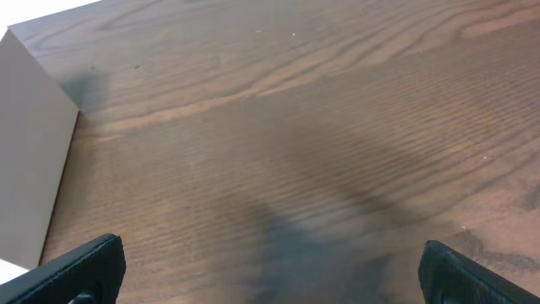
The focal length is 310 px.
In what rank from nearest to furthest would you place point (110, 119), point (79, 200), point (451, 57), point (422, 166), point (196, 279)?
1. point (196, 279)
2. point (422, 166)
3. point (79, 200)
4. point (451, 57)
5. point (110, 119)

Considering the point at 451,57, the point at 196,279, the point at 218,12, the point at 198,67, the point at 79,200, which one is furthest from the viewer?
the point at 218,12

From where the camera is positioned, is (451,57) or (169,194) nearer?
(169,194)

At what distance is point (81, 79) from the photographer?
0.38m

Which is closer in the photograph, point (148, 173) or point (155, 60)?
point (148, 173)

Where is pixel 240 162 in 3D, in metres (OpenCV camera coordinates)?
(-0.025, 0.009, 0.264)

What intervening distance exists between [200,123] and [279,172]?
0.10 m

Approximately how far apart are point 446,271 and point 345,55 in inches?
11.22

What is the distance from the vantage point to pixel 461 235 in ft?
0.66

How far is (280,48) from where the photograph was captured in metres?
0.35

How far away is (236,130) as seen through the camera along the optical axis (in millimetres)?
288

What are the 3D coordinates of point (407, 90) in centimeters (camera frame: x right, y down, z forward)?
(12.7, -5.7, 28.5)

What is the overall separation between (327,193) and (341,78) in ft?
0.43

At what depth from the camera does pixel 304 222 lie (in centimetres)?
22.3

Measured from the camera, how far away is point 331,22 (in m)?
0.37

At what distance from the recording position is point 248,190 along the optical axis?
24.7 centimetres

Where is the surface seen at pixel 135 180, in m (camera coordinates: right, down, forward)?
(-0.118, 0.025, 0.270)

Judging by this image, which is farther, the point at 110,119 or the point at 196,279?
the point at 110,119

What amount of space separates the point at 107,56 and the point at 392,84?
354 millimetres

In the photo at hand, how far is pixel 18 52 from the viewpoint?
10.56 inches

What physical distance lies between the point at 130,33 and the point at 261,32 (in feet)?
0.64

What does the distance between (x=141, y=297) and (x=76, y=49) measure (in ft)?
1.23

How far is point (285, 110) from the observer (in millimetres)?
294
